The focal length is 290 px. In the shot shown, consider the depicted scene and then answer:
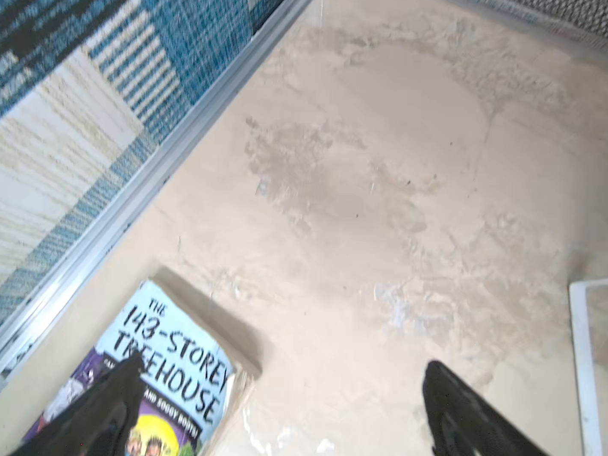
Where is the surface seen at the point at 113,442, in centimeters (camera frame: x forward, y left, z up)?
(8.1, 5.5, -5.7)

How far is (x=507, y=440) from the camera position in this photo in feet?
0.221

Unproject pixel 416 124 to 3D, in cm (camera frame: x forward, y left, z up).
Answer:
(31.5, -11.9, 10.5)

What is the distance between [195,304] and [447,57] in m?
0.375

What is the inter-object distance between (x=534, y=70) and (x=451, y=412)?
39.1 cm

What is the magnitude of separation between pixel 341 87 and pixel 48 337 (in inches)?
14.93

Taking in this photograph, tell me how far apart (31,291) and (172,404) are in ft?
0.764

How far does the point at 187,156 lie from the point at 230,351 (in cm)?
19.4

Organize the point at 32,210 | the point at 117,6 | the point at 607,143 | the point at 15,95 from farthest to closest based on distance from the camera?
1. the point at 607,143
2. the point at 32,210
3. the point at 117,6
4. the point at 15,95

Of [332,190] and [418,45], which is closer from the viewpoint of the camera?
[332,190]

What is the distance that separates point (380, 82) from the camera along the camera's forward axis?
0.330 meters

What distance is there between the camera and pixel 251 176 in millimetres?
297

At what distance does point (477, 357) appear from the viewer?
0.255 metres

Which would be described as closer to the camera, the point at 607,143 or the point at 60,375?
the point at 60,375

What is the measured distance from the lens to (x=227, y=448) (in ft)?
0.765

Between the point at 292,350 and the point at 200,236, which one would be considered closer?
the point at 292,350

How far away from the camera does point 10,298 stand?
28.8 cm

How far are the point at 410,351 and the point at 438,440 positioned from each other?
0.173 metres

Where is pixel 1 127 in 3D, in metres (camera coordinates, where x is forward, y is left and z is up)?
(0.204, 0.239, 0.074)

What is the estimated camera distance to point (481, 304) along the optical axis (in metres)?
0.266

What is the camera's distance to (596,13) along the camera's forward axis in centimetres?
32.6

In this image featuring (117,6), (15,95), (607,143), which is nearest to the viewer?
(15,95)

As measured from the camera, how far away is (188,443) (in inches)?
8.08
